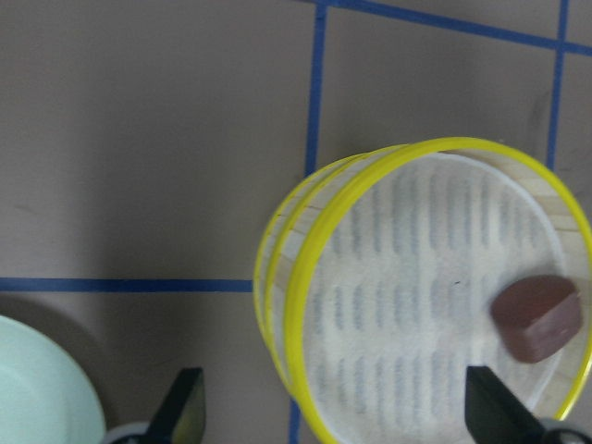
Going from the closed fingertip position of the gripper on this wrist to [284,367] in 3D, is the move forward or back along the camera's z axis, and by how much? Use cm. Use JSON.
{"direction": "forward", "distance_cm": 9.1}

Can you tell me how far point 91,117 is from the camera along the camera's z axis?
12.37 inches

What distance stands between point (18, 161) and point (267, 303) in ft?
0.678

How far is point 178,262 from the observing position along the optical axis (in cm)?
33.7

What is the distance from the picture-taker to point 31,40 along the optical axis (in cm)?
30.1

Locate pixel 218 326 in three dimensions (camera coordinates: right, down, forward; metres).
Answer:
(-0.066, 0.086, 0.349)

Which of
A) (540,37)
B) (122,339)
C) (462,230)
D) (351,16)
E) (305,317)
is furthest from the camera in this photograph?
(540,37)

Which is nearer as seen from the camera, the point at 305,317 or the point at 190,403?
the point at 190,403

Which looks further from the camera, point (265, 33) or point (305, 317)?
point (265, 33)

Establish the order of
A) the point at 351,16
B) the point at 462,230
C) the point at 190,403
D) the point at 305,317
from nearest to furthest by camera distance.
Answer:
the point at 190,403, the point at 305,317, the point at 462,230, the point at 351,16

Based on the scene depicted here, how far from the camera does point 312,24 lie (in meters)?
0.350

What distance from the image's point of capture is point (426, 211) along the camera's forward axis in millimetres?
291

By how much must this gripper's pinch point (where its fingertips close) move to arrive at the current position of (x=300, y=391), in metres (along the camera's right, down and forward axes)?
(-0.012, 0.037, 0.078)

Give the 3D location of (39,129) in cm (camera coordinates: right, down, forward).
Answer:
(-18.7, -6.6, 30.6)

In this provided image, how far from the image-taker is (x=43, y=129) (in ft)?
1.007

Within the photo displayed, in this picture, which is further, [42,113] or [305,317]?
[42,113]

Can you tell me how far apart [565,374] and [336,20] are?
0.321m

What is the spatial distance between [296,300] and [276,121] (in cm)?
17.1

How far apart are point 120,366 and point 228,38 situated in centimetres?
26.9

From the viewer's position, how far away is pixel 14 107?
301mm

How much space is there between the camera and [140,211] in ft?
1.074

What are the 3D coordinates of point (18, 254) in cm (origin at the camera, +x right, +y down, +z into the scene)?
(-20.4, 2.4, 30.8)

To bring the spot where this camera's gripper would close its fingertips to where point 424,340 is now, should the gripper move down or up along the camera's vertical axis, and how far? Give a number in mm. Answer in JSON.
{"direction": "down", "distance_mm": 25}

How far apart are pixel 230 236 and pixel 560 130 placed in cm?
33.6

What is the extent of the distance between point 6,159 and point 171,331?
173mm

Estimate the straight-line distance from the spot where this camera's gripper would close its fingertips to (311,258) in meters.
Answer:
0.083

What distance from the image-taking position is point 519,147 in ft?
1.342
